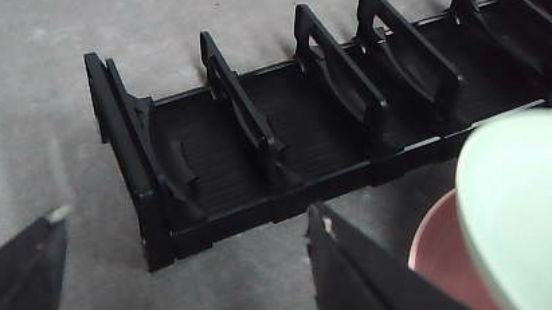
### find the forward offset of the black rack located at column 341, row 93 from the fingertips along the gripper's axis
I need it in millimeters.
Roughly 289 millimeters

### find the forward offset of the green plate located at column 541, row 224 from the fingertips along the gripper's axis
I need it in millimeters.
Roughly 149 millimeters

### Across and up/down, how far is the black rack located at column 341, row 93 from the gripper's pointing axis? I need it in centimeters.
Right by 10.5 centimeters and down by 8.7 centimeters

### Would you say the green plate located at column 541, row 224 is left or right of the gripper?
Right

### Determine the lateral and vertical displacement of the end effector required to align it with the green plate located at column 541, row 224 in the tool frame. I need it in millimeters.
Right by 171 millimeters and down by 100 millimeters

